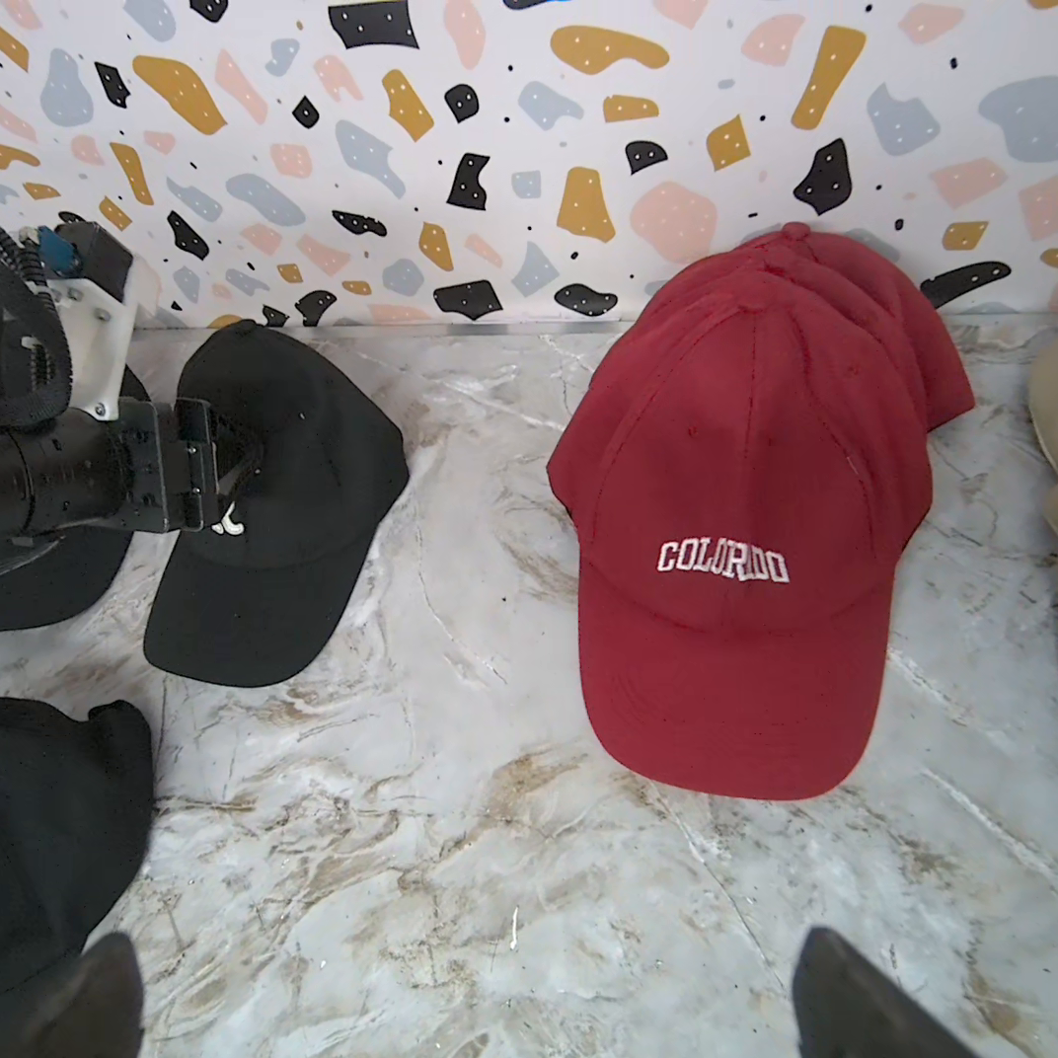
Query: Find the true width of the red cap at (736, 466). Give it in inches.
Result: 7.6in.
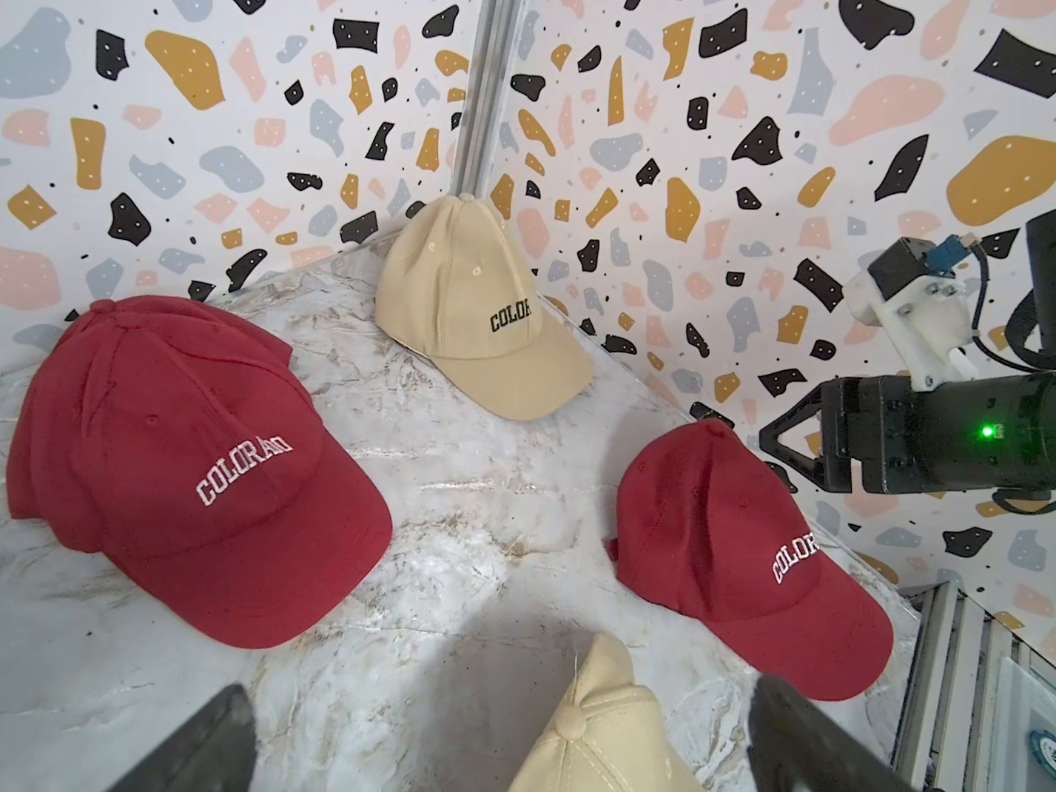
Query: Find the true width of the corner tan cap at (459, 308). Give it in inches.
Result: 5.4in.
